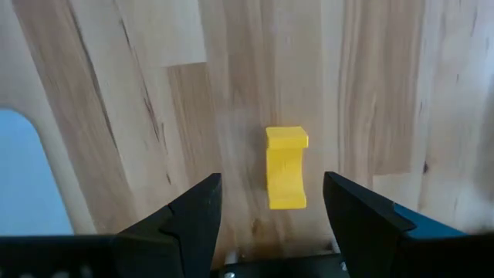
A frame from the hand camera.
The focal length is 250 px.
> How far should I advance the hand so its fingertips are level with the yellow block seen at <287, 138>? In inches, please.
3.3 inches.
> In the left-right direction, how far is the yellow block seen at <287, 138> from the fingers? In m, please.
Right 0.017 metres.
